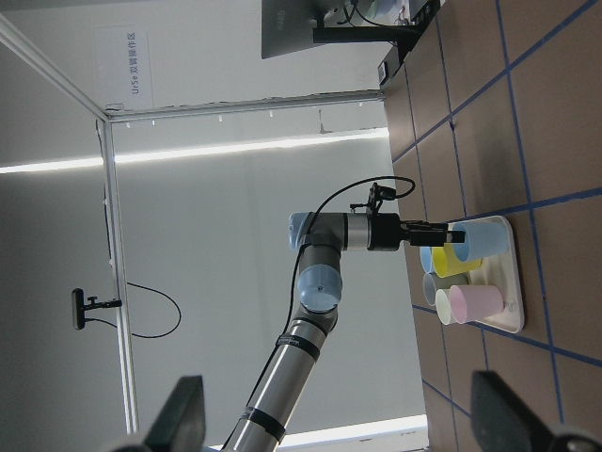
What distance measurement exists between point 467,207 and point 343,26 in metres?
0.647

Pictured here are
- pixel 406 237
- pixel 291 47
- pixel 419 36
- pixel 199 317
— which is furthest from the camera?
pixel 199 317

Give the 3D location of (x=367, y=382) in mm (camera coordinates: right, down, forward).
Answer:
(377, 917, 2563)

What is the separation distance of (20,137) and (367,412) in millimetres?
2589

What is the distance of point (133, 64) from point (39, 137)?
70.0 cm

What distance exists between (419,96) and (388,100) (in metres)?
0.278

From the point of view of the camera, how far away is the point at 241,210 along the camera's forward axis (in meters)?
2.623

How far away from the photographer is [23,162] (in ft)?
8.351

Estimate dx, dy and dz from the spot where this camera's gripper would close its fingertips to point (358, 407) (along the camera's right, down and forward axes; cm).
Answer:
(31.3, 99.7, 238.8)

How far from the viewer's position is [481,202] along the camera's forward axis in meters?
0.902

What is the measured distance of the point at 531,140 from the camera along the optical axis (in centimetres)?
70.8

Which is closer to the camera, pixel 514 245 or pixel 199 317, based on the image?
pixel 514 245

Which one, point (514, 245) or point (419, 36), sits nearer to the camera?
point (514, 245)

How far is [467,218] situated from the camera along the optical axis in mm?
968

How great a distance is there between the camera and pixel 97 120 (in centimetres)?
140.4

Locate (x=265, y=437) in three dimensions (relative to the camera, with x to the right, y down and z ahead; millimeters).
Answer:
(-59, 334, 692)

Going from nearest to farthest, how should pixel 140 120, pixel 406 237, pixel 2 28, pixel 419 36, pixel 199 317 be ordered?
pixel 406 237
pixel 2 28
pixel 419 36
pixel 140 120
pixel 199 317

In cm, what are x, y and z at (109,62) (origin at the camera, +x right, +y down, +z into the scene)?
(-119.2, -100.7, 269.1)

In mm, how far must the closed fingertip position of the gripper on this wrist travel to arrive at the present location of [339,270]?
615

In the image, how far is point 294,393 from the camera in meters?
0.748

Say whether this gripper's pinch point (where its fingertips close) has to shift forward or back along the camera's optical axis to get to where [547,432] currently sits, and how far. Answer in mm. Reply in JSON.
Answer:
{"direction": "back", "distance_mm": 49}

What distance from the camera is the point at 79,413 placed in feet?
8.014

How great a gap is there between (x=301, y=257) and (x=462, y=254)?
310 mm

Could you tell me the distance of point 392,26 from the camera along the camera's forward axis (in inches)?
47.56

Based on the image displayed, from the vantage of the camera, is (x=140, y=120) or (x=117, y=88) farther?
(x=117, y=88)

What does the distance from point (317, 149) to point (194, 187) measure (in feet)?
2.555

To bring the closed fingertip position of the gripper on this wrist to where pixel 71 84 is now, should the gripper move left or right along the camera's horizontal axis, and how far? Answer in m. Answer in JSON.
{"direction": "left", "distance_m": 0.638}
